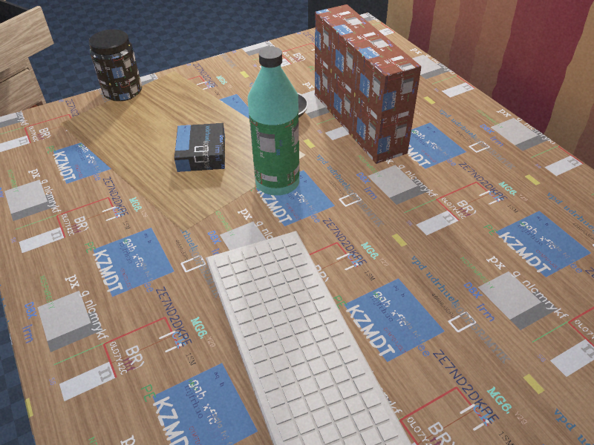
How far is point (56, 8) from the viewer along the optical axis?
2961 mm

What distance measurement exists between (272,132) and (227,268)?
19.4 centimetres

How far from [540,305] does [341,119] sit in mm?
444

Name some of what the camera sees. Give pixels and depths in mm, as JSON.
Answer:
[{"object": "keyboard", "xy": [300, 349], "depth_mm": 649}, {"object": "jar", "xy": [115, 64], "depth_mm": 977}]

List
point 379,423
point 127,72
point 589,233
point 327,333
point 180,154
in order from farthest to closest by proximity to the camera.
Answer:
1. point 127,72
2. point 180,154
3. point 589,233
4. point 327,333
5. point 379,423

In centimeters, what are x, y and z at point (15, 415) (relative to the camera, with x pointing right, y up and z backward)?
(-69.2, -47.7, -139.0)

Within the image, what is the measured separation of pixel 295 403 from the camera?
0.600m

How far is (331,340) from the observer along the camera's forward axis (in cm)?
65.7

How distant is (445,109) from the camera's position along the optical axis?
3.283 feet

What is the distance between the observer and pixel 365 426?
582 mm

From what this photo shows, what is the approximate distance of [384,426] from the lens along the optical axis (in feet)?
1.907

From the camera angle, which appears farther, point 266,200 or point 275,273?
point 266,200

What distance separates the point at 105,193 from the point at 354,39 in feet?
1.463

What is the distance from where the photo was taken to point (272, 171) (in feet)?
2.683

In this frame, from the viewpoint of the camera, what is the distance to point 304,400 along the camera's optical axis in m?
0.605

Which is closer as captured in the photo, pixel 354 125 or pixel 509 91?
pixel 354 125

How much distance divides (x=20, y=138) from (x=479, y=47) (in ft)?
2.812

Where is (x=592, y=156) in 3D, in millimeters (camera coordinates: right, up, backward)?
(499, 111, -951)
